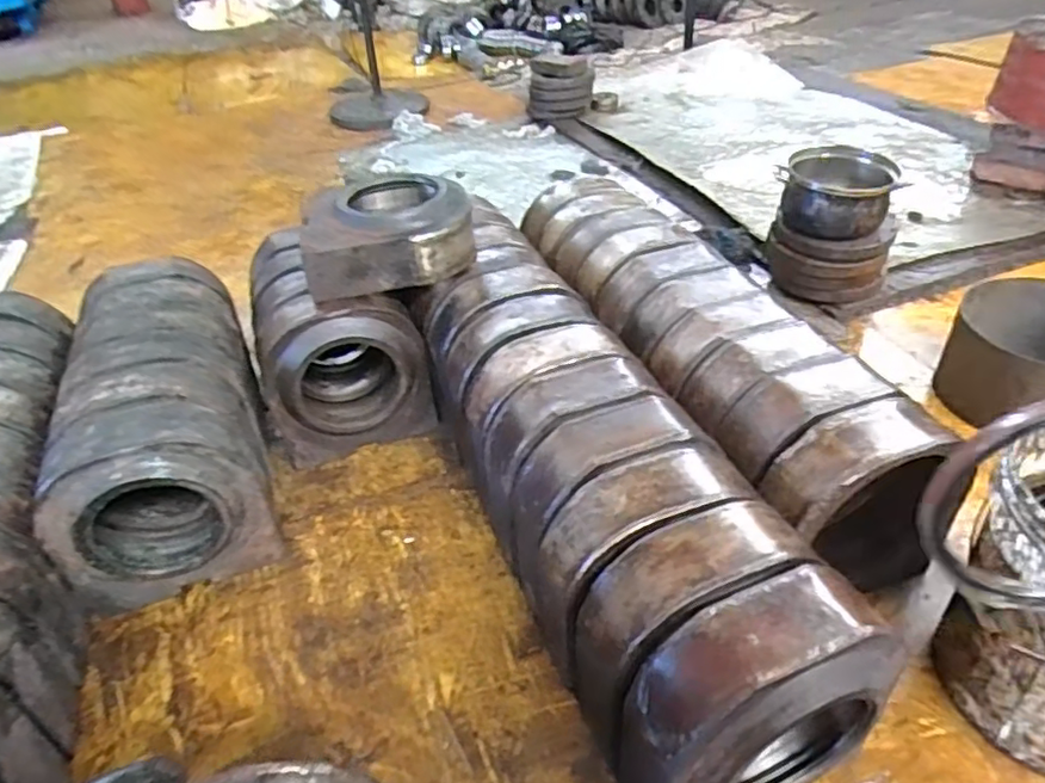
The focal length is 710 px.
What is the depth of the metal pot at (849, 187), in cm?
158.0
